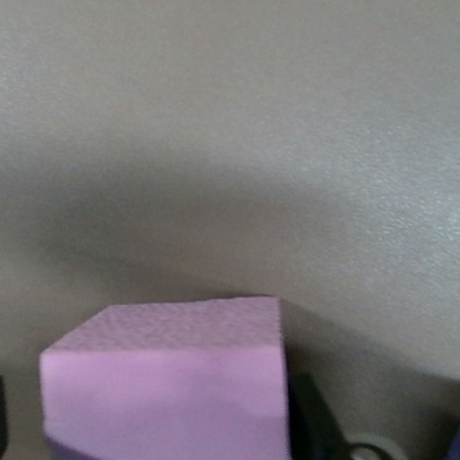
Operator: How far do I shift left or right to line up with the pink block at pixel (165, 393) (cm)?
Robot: 0.7 cm right
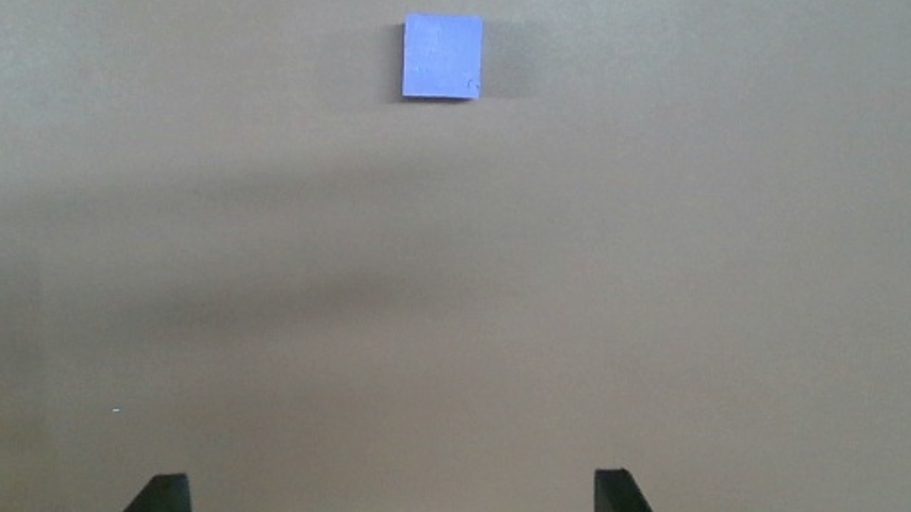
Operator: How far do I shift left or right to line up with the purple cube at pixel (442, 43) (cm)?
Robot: 1.6 cm right
